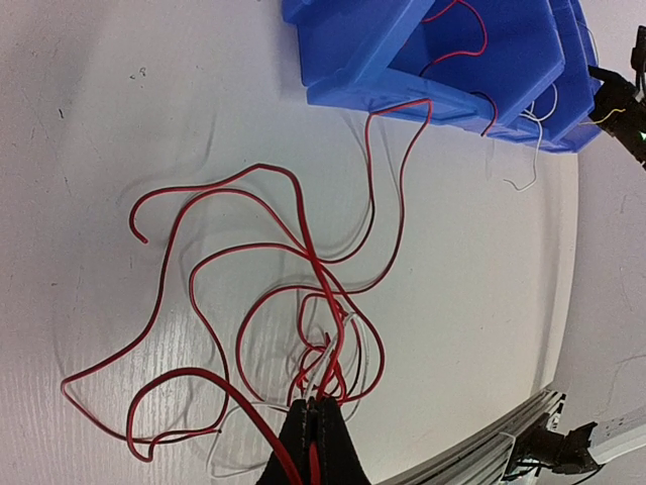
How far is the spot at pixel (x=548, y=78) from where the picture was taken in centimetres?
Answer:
about 17.7 cm
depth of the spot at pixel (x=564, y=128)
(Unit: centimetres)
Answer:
about 28.2 cm
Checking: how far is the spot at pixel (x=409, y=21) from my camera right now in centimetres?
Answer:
about 11.0 cm
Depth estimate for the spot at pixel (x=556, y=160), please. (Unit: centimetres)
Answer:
about 49.1 cm
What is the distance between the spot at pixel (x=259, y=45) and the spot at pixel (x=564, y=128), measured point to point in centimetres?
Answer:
about 31.5 cm
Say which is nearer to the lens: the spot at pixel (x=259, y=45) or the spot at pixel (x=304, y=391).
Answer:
the spot at pixel (x=259, y=45)
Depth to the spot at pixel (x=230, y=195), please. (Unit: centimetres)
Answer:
about 16.6 cm
